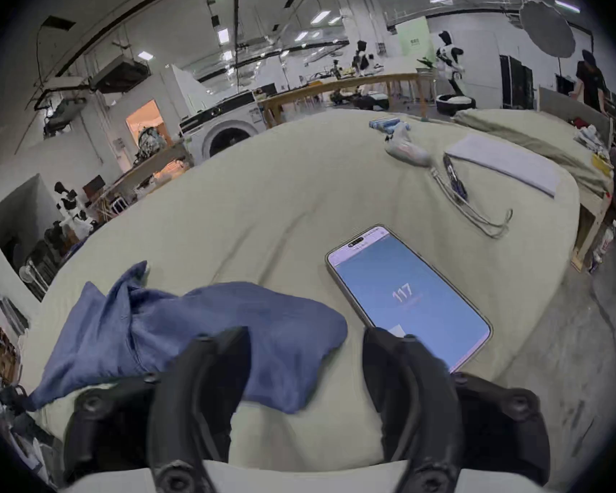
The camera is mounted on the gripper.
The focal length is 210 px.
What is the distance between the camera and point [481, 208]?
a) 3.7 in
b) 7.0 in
b
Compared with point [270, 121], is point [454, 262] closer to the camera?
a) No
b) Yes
b
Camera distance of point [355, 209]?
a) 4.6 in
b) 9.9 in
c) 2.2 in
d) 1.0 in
b
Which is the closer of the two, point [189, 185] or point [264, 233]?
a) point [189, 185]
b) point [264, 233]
b
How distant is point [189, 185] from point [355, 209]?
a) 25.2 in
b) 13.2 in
a
